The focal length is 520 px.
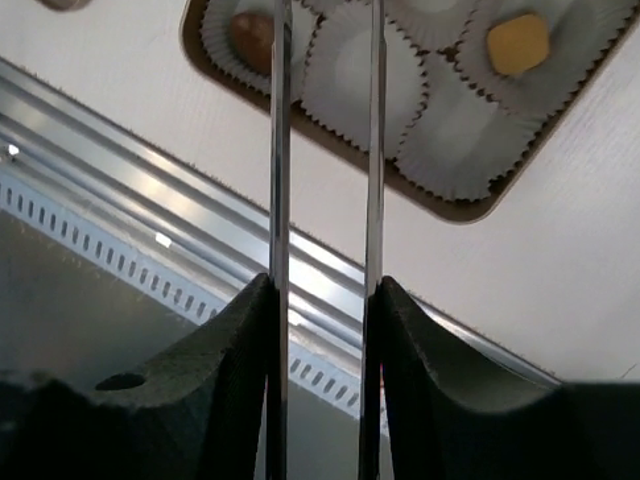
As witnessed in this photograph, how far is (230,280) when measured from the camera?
403 millimetres

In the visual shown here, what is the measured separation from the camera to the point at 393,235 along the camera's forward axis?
0.34 m

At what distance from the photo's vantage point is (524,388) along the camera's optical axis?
0.07 meters

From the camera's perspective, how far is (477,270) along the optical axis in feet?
1.09

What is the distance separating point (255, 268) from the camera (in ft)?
1.28

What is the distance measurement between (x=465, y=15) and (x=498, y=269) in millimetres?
161

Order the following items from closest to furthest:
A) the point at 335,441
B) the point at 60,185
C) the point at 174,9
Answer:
the point at 174,9 < the point at 60,185 < the point at 335,441

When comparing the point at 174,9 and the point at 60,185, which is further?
the point at 60,185

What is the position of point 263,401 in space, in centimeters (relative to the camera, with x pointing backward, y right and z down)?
(-11.4, -1.2, 3.5)

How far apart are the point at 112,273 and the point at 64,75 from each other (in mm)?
163

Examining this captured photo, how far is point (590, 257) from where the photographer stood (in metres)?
0.30

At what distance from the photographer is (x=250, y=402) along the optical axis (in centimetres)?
9.5

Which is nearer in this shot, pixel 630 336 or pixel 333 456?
pixel 630 336

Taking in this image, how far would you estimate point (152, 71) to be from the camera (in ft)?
1.11

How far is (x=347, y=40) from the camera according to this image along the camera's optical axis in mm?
270

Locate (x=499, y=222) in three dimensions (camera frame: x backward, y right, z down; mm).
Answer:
(-313, 110, -11)

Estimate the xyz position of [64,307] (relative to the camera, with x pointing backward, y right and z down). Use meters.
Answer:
(-0.481, -0.235, 0.062)

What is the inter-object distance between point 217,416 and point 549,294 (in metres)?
0.30

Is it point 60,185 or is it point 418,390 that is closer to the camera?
point 418,390

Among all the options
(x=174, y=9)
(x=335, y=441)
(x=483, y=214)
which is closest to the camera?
(x=483, y=214)

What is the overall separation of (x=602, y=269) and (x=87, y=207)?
1.223ft

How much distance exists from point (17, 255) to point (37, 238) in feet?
0.12

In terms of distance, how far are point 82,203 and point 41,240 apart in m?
0.07
